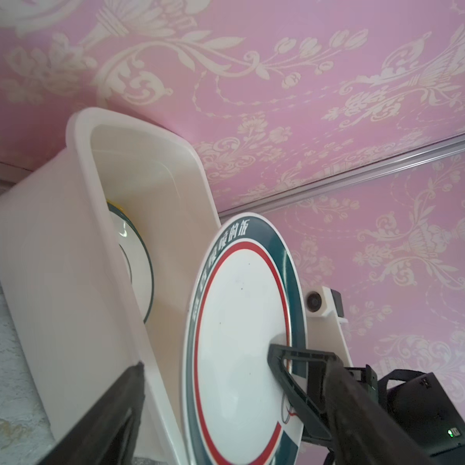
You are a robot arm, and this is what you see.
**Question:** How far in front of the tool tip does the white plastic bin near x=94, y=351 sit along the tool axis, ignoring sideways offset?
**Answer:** 10.9 centimeters

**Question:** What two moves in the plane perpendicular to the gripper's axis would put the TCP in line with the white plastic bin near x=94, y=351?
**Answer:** 12.8 centimeters left / 11.6 centimeters down

